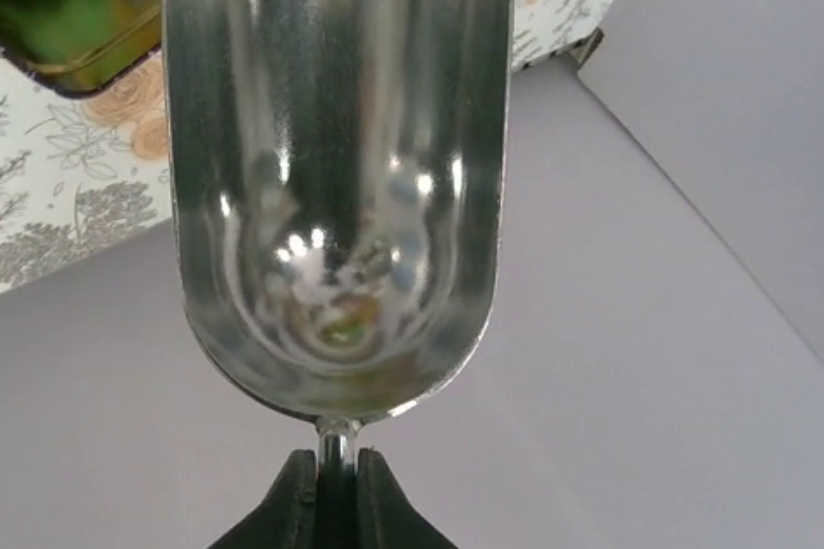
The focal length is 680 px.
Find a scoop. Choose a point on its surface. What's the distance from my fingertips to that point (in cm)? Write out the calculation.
Where the fingertips would meet: at (331, 421), depth ≈ 14.9 cm
Scoop: at (381, 141), depth ≈ 11.7 cm
Ahead = object depth - fingertip depth = 11.7 - 14.9 = -3.2 cm
Right of the fingertips ≈ 0.9 cm
Down from the fingertips ≈ -5.2 cm
Total distance = √(ahead² + right² + down²) = √((-3.2)² + 0.9² + (-5.2)²) = 6.2 cm
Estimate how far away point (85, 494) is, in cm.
37.1
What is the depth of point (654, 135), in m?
0.53
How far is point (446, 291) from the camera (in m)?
0.12
